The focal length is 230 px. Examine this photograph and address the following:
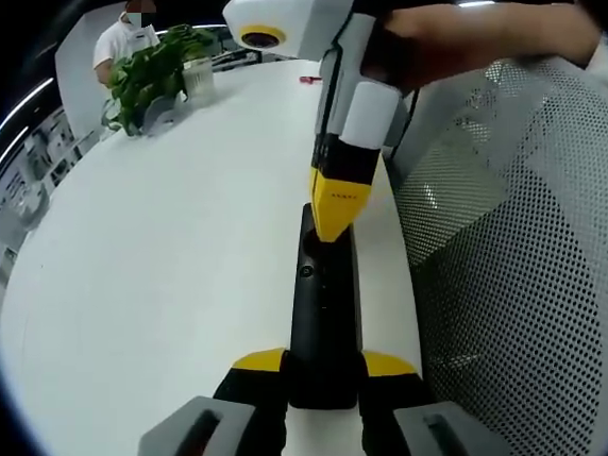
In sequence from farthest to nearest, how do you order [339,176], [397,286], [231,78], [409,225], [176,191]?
[231,78] → [176,191] → [409,225] → [397,286] → [339,176]

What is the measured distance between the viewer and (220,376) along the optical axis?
0.114m

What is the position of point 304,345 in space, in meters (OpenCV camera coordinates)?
(-0.001, 0.063, 0.110)

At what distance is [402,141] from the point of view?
23.5cm

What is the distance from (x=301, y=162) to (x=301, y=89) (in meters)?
0.382

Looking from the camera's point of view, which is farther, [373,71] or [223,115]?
[223,115]

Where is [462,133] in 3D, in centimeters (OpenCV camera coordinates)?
(13.9, -8.8, 15.1)

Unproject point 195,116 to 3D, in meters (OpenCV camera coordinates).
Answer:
(-0.276, -0.277, 0.462)

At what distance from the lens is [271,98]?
1.553 feet

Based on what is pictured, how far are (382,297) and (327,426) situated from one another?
0.308ft

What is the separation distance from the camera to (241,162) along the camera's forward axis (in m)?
0.274

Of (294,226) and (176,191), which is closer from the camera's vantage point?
(294,226)

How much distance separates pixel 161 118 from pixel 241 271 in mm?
491

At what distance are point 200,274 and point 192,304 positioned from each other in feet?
0.086

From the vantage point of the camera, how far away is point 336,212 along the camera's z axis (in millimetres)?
125

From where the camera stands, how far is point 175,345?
127 millimetres

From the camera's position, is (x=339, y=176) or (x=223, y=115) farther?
(x=223, y=115)

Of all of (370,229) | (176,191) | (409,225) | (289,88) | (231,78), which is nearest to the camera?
(370,229)

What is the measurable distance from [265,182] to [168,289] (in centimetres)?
14.6

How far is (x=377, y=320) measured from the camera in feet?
0.433

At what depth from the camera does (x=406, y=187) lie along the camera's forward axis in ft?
0.731

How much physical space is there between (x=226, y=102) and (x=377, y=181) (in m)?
0.486

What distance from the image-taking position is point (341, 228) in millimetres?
134
